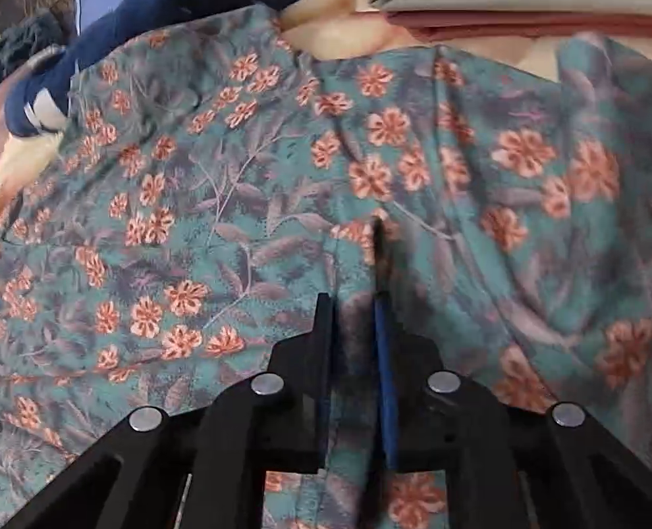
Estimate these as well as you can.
The estimated depth of point [461, 410] from the camera is 67 mm.
The estimated distance from point [79, 75] to the teal floral cotton garment at [492, 183] is 307 mm.
In camera coordinates, point [220, 196] has a depth of 187 mm.
The teal floral cotton garment at [492, 183] sits 123 mm from the camera.
Along the camera's viewing axis, point [641, 389] is 80 mm out.
